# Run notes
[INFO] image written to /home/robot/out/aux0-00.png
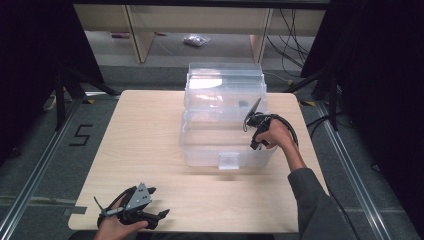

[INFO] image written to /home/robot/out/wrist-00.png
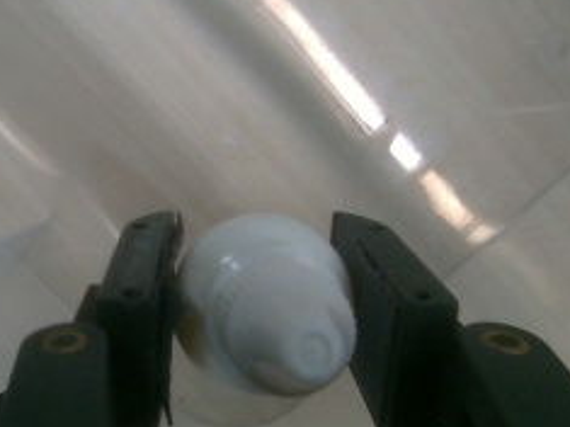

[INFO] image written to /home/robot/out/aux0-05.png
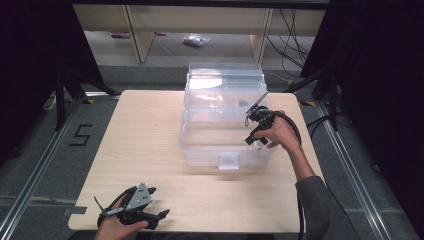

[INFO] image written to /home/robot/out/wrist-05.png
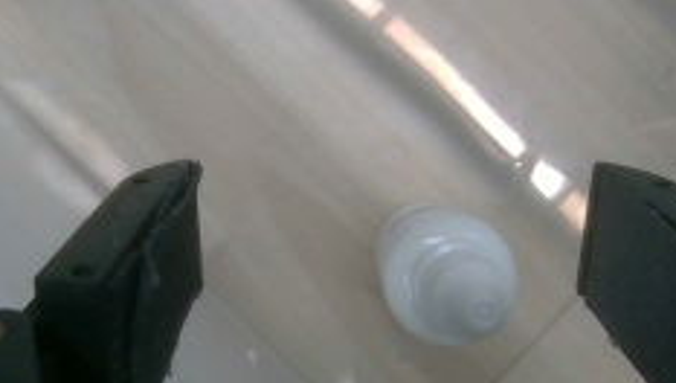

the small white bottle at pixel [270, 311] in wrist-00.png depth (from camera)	2.9 inches
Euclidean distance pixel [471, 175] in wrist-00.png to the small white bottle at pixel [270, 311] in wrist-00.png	4.2 inches
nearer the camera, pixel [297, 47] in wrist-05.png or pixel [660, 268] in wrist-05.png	Pixel [660, 268] in wrist-05.png
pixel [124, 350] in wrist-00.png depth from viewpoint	2.8 inches
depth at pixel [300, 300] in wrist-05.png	7.9 inches
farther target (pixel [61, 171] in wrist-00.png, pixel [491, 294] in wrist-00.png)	Pixel [491, 294] in wrist-00.png
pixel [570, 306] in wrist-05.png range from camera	8.0 inches
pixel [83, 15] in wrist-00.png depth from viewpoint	5.5 inches
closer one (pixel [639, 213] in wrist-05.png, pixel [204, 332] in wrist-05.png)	Pixel [639, 213] in wrist-05.png
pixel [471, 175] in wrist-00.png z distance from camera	6.4 inches
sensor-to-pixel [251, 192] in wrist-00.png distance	6.1 inches
